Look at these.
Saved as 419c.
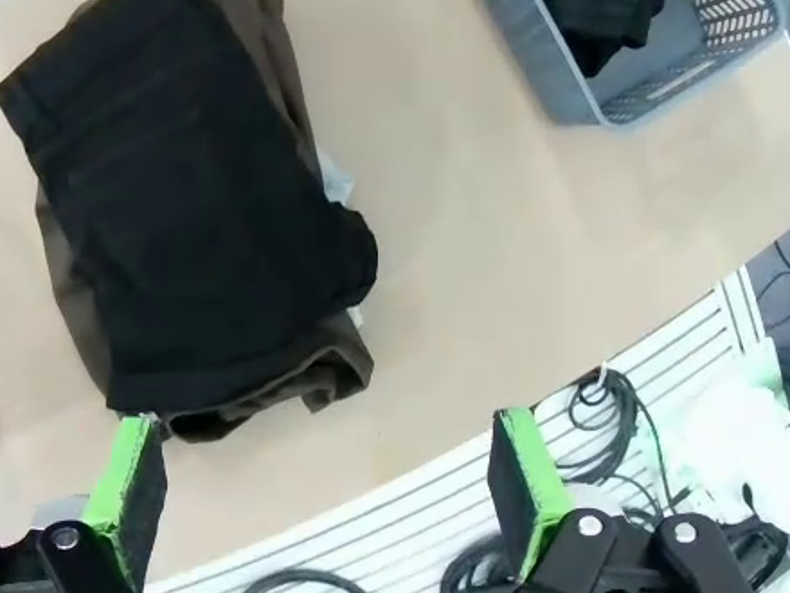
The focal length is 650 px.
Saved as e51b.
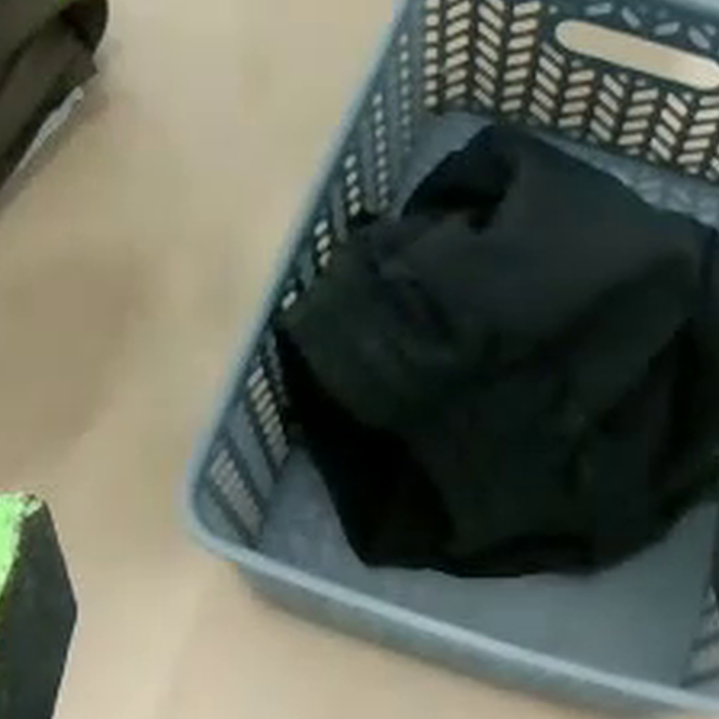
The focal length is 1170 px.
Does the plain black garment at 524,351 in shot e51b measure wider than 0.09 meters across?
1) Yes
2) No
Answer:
1
